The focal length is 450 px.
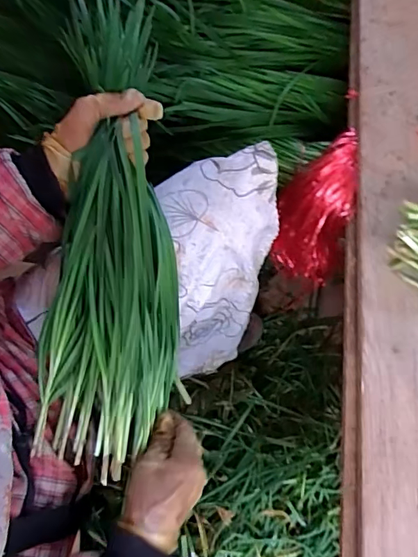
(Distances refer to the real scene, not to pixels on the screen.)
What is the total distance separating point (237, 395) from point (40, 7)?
0.649m

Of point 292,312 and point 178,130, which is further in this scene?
point 292,312

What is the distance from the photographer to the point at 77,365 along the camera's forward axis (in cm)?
42.7

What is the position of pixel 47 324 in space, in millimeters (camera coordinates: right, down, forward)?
(-152, 44, 421)

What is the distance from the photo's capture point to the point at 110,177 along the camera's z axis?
16.17 inches

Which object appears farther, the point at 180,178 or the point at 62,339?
the point at 180,178

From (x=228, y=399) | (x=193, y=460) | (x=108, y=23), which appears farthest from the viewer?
(x=228, y=399)

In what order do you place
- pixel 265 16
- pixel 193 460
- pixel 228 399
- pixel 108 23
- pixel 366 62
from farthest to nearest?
pixel 228 399 → pixel 265 16 → pixel 366 62 → pixel 108 23 → pixel 193 460

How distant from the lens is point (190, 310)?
0.509 m

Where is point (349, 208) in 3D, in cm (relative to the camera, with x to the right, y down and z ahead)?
(16.7, -8.3, 54.7)

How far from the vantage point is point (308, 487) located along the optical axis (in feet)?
2.289

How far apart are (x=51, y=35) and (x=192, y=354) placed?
508 mm

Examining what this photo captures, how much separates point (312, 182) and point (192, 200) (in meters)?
0.194

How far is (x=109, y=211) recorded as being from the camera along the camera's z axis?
1.365ft

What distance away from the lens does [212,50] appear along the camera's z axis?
64.3 centimetres

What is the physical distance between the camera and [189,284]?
18.51 inches

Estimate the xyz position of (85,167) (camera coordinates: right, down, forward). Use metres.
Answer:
(-0.118, -0.105, 0.429)

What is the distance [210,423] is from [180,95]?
476 millimetres

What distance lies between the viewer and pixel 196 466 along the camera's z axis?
0.406 meters

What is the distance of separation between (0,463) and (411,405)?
1.267 feet

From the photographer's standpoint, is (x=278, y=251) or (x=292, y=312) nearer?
(x=278, y=251)

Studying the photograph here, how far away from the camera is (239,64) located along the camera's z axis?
645mm

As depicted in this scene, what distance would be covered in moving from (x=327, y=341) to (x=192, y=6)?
23.35 inches
